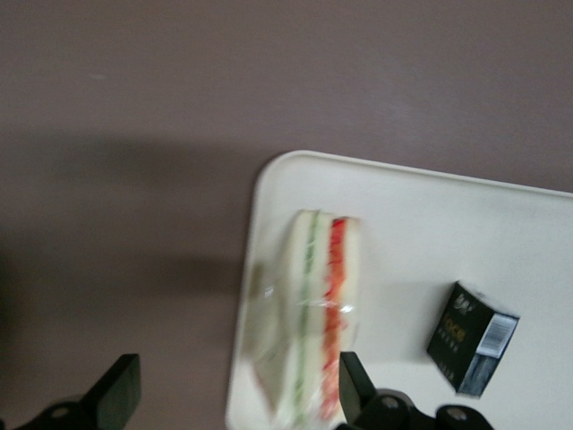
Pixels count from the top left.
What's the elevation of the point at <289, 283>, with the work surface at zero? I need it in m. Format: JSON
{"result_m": 0.040}

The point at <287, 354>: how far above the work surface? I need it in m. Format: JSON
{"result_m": 0.077}

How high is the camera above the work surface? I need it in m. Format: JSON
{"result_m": 0.274}

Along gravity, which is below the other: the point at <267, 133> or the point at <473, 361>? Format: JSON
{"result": "point at <267, 133>"}

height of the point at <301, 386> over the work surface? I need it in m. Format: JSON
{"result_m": 0.092}

